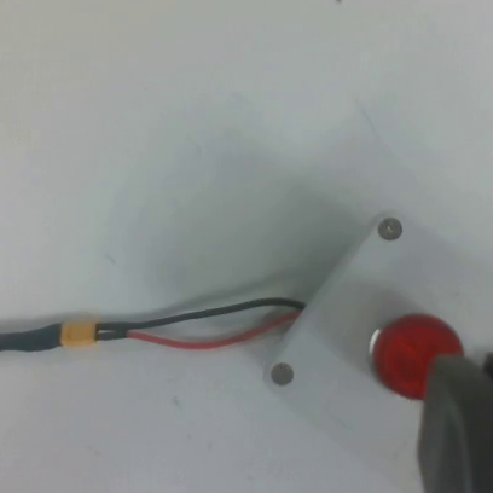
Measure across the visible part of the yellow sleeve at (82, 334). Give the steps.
Real size ≈ 1.5 cm
Endpoints: (61, 334), (96, 334)
Apparent size = 96 − 61 = 35 px
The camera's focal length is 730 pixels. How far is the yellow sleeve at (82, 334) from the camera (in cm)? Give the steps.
Depth = focal length × real size ÷ apparent size = 730 × 1.5 ÷ 35 = 31.3 cm
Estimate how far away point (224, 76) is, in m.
0.316
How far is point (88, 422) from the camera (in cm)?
31.8
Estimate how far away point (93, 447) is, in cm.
31.7
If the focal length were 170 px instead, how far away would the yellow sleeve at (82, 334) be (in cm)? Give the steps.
Depth = focal length × real size ÷ apparent size = 170 × 1.5 ÷ 35 = 7.3 cm
